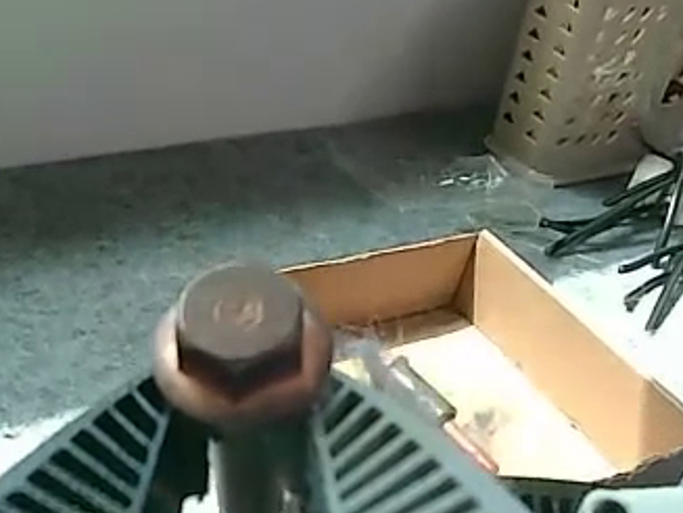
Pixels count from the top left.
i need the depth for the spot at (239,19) 58.8 cm
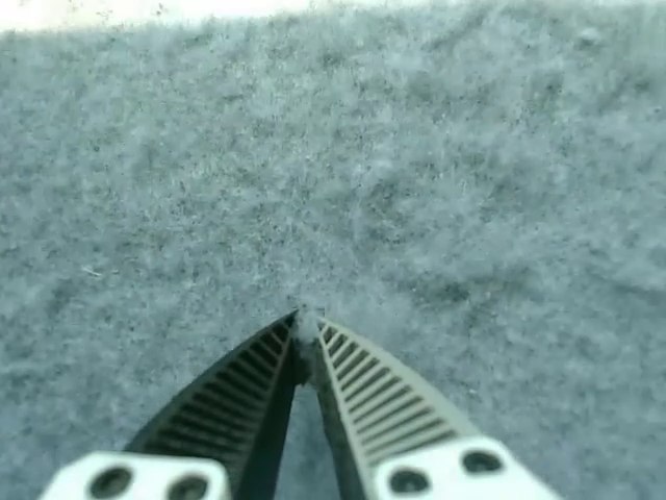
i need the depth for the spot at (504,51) 14.1 cm
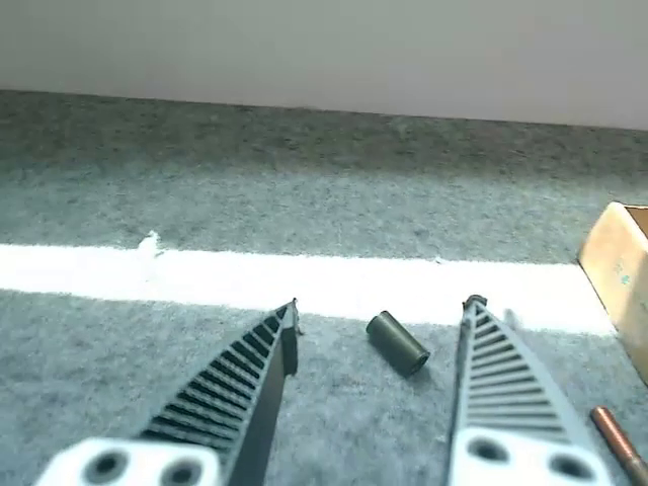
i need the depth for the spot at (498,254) 32.7 cm
